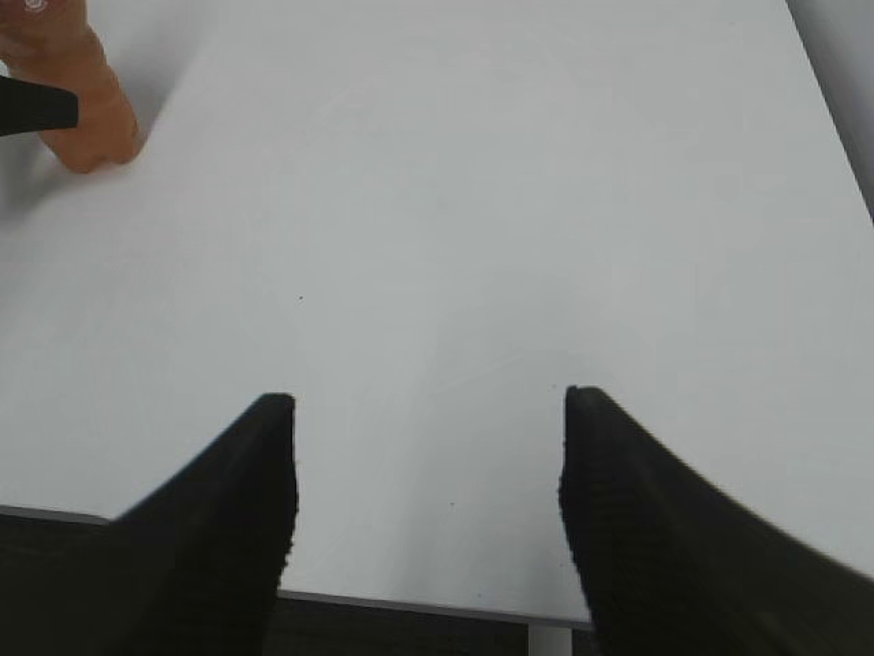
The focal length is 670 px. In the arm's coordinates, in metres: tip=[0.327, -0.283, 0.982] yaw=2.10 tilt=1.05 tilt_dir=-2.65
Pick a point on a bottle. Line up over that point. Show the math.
Bottle: at (82, 110)
Going straight down, the gripper lands at: (400, 646)
Gap right in the image ≈ -0.202 m
Gap up in the image ≈ 0.298 m
Image right, in the arm's axes = (cos(yaw), sin(yaw)) = (cos(2.10), sin(2.10)) = (-0.505, 0.863)
Image up, in the arm's axes = (-sin(yaw), cos(yaw)) = (-0.863, -0.505)
Move = gap right · image right + gap up · image up = -0.202 · (-0.505, 0.863) + 0.298 · (-0.863, -0.505) = (-0.155, -0.325) m
Target = tip + move = (0.327, -0.283) + (-0.155, -0.325) = (0.172, -0.608) m
Length of the move = √((-0.155)² + (-0.325)²) = 0.360 m
Already lined up (within 0.02 m)? 0.360 ≥ 0.02, so no
